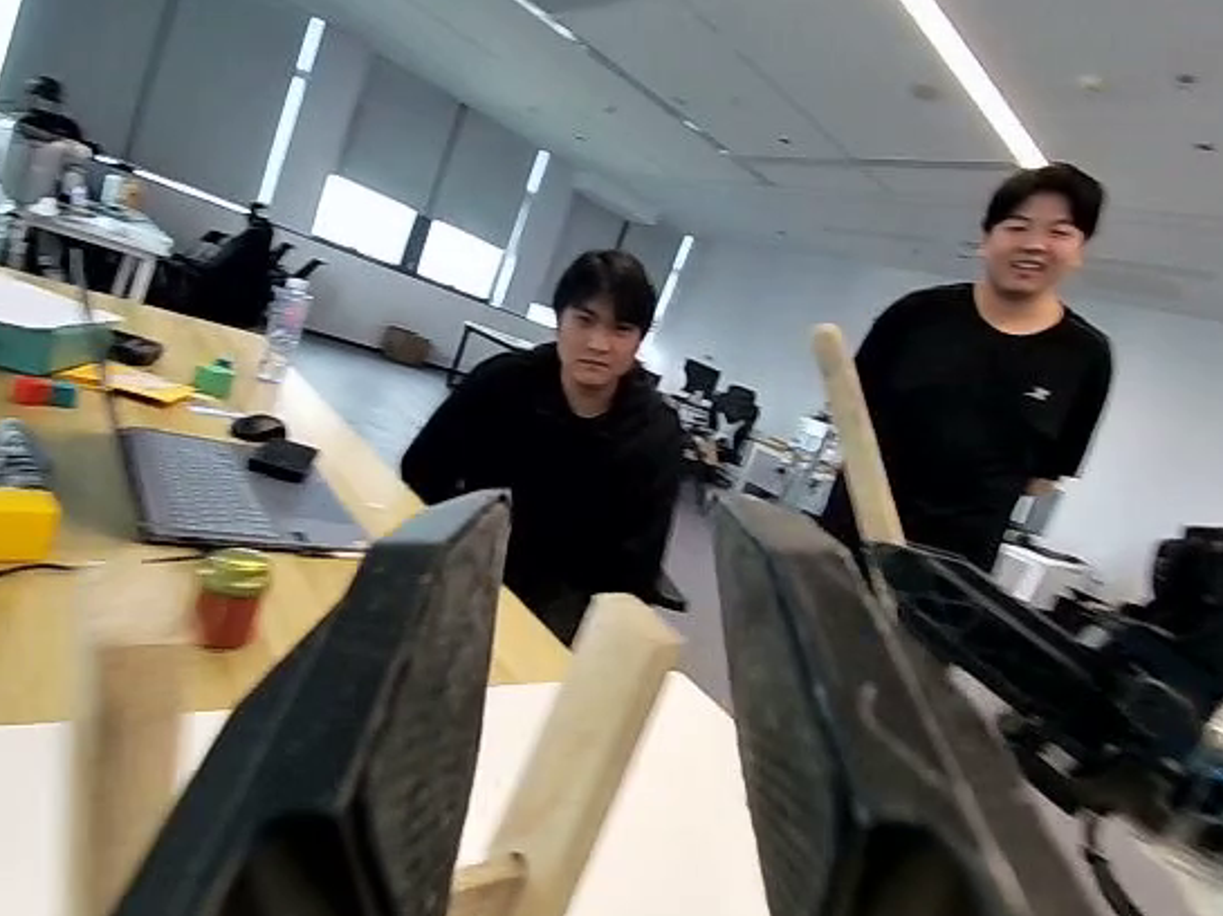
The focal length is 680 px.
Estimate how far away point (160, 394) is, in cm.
103.7
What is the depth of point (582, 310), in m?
1.054
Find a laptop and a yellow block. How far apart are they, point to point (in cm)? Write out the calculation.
Laptop: at (200, 495), depth ≈ 77.2 cm
Yellow block: at (12, 521), depth ≈ 55.7 cm
Difference in the image plane ≈ 3.1 cm
Depth difference = 77.2 − 55.7 = 21.5 cm
Total distance = √(difference in the image plane² + depth difference²) = √(3.1² + 21.5²) = 21.7 cm
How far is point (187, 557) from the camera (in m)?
0.656
